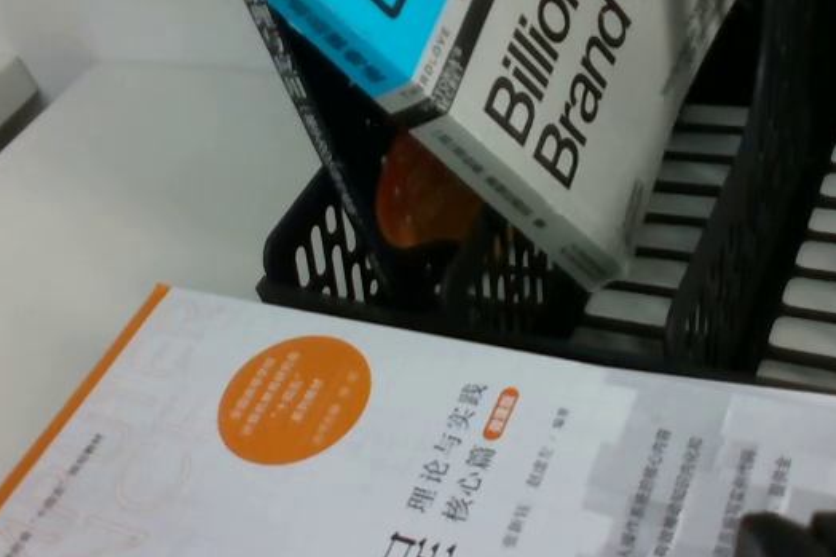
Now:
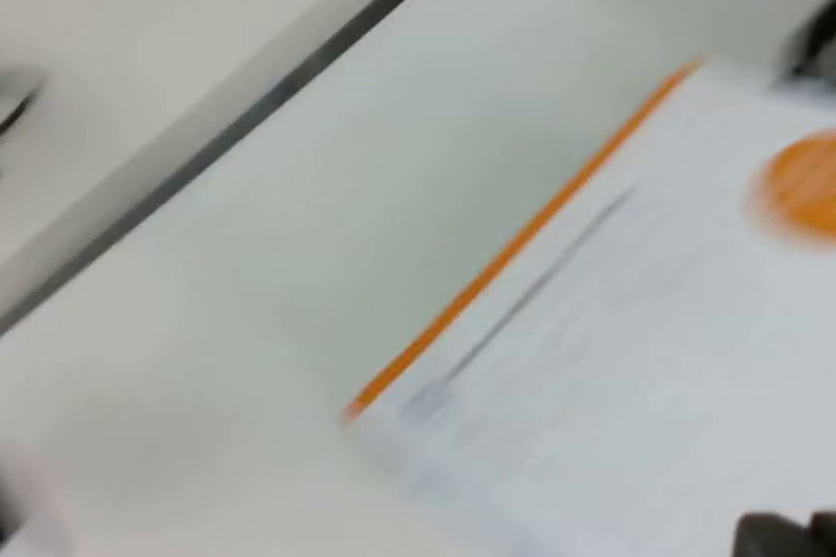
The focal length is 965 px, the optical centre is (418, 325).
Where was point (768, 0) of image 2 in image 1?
[269, 199]
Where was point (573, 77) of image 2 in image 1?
[97, 292]
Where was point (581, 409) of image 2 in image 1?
out of view
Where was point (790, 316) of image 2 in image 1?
[251, 545]
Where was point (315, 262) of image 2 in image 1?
out of view
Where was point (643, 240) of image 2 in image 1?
[115, 486]
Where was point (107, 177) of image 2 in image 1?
out of view
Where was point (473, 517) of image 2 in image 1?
out of view
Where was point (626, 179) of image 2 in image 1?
[97, 422]
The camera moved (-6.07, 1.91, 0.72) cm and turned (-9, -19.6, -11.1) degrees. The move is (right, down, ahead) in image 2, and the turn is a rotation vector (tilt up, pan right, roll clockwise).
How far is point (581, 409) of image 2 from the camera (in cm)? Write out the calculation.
Match in image 1: out of view, so can't triangulate
Depth ≈ 27.2 cm
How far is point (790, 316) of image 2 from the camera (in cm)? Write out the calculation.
Match in image 1: (251, 545)
Lens distortion: small
Corrected for the turn = (251, 545) rotated by (9, 19.6, 11.1) degrees = (559, 385)
Disparity in x = 559 − 790 = -231 px
Pixels from centre = 559 − 418 = 141 px
Depth = (focal length × move right − pixels from centre × move ahead) / disparity = (965 × (-6.07) − 141 × 0.72) / (-231) = (-5857.55 − 101.52) / (-231) = -5959.07 / (-231) = 25.8 cm
